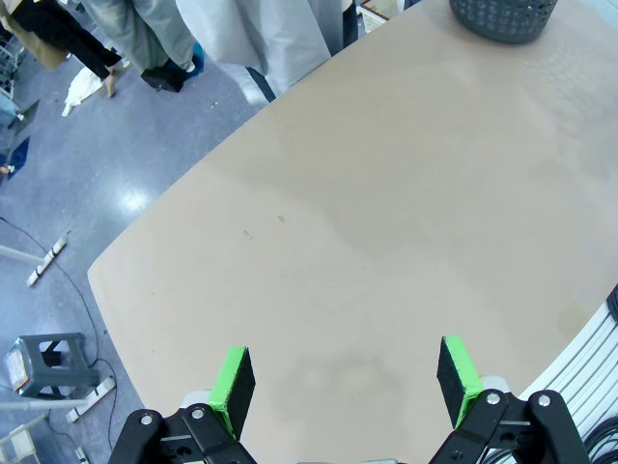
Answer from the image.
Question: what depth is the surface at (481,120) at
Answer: approx. 46.2 cm

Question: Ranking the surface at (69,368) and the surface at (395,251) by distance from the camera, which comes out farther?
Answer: the surface at (69,368)

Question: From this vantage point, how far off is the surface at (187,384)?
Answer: approx. 47.7 cm

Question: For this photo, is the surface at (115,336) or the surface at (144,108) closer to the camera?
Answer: the surface at (115,336)

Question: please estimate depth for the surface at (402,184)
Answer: approx. 47.0 cm

